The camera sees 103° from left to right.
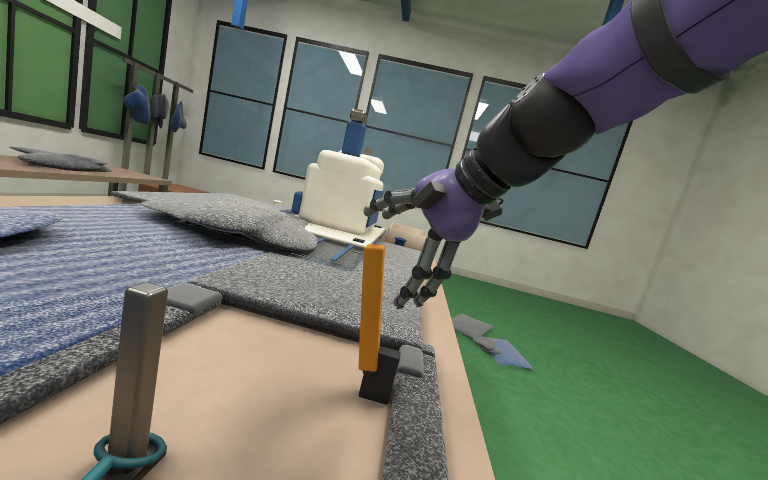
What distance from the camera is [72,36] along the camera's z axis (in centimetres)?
356.3

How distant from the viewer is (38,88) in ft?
11.128

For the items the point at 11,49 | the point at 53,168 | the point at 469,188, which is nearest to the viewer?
the point at 469,188

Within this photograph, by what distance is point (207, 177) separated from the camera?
18.191 ft

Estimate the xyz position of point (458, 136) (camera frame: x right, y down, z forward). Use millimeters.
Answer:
(1209, -1680, 4978)

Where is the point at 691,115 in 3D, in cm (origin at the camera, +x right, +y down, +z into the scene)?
(458.7, -185.7, 457.6)

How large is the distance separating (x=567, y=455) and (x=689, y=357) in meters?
3.572

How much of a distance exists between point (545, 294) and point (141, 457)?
5.744 meters

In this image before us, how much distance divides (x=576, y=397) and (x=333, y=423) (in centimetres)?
245.4

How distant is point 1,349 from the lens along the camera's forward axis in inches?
15.10

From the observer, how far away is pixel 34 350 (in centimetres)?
39.4

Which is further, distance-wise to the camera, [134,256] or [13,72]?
[13,72]

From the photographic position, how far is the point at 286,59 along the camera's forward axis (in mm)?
5111

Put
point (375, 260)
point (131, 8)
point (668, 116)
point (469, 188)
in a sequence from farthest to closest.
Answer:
point (668, 116) > point (131, 8) > point (375, 260) > point (469, 188)

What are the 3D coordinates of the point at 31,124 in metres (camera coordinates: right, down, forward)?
(-3.923, -1.286, 3.414)

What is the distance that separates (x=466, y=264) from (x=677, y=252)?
10.012ft

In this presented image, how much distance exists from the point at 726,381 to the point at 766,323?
762 millimetres

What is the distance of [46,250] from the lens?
0.678 metres

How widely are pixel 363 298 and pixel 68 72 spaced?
5278mm

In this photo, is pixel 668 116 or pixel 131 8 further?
pixel 668 116

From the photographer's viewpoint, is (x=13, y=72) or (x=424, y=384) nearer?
(x=424, y=384)

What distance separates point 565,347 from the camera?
3120 mm

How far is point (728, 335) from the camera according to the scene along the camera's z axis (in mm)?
3620
